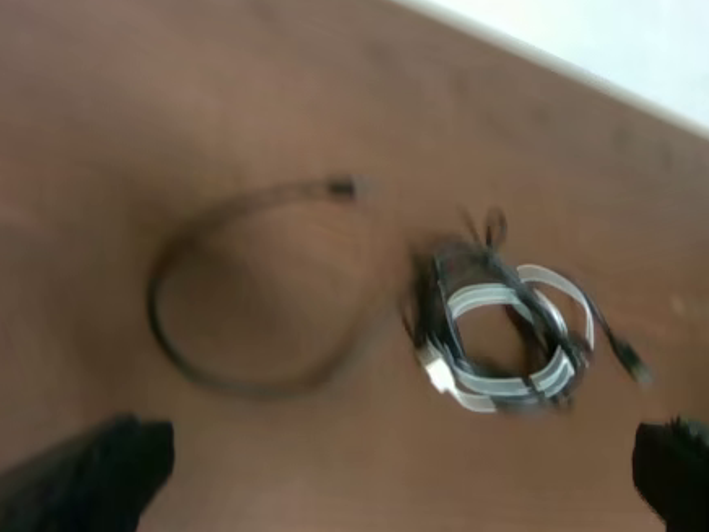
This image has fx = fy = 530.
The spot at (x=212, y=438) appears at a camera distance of 0.308 m.
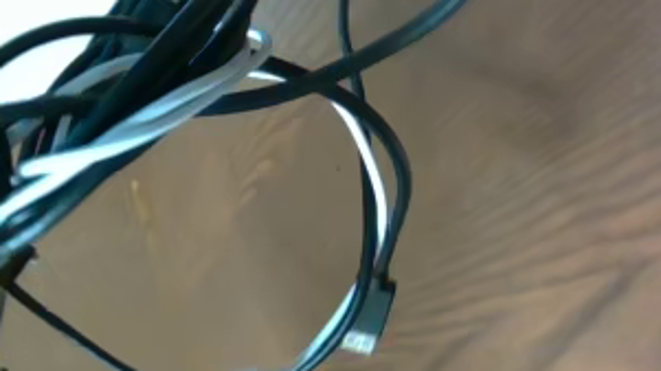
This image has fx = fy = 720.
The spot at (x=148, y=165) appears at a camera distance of 0.981 m.
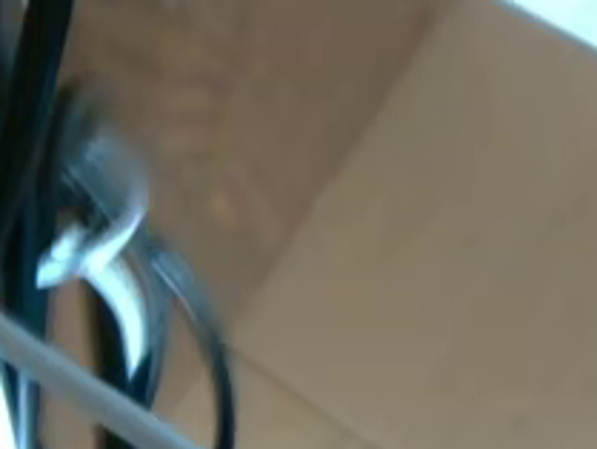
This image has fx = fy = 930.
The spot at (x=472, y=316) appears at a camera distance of 0.813 m.
